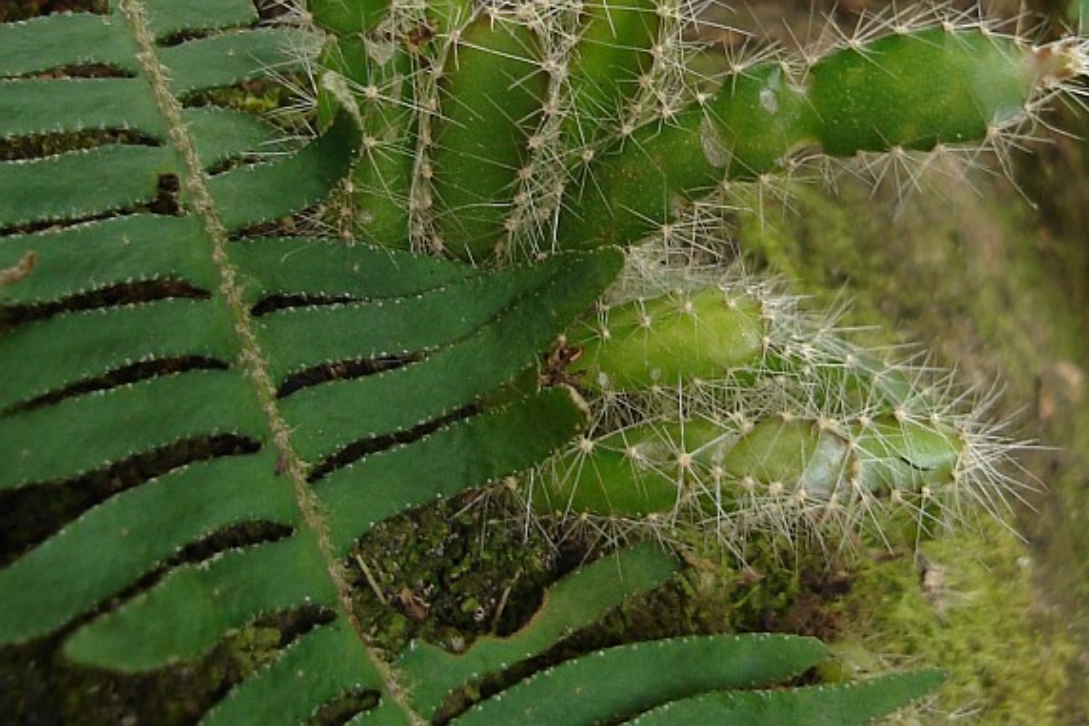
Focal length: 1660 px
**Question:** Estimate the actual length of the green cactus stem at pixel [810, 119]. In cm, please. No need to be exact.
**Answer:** 7 cm.

